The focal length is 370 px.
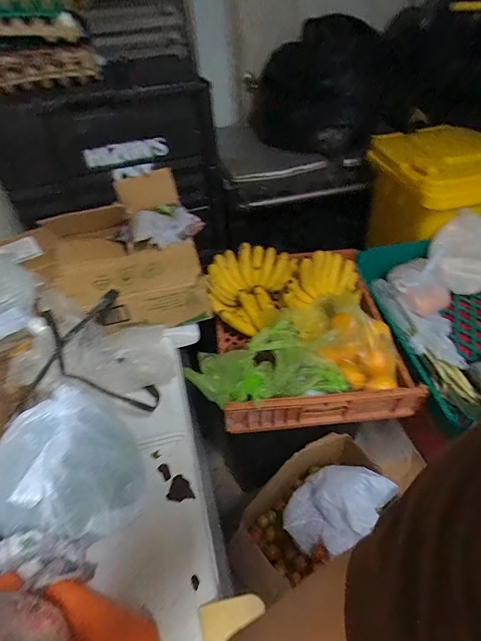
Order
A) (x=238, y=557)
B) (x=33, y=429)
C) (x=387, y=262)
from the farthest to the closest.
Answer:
(x=387, y=262) → (x=238, y=557) → (x=33, y=429)

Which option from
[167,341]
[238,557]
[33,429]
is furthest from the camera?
[238,557]

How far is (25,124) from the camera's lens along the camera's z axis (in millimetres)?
1001

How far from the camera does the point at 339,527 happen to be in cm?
107.6

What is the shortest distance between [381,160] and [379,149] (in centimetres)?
3.9

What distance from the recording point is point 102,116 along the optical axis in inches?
40.41

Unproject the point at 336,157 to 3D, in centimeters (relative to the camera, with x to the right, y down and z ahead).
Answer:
(39.5, -67.4, 154.2)

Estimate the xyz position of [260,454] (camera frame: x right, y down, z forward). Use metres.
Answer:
(0.090, 0.615, 1.721)

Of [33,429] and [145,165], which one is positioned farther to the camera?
[145,165]

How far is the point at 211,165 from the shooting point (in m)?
1.223

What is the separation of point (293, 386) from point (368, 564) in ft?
2.237

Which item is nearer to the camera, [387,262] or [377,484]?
[377,484]

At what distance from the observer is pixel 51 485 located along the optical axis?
0.506m

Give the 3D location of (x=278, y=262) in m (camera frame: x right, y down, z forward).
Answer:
(0.123, -0.187, 1.208)

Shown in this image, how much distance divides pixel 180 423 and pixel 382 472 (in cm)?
77.7

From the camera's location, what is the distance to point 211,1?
159.2 cm

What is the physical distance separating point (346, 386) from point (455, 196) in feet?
2.805

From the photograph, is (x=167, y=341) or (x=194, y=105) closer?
(x=167, y=341)

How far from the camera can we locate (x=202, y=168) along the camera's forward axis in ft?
4.016

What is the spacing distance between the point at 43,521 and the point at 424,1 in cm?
169.0

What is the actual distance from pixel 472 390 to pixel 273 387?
57.1 centimetres

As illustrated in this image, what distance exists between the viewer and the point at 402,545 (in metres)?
0.178

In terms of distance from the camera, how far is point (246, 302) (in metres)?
1.059
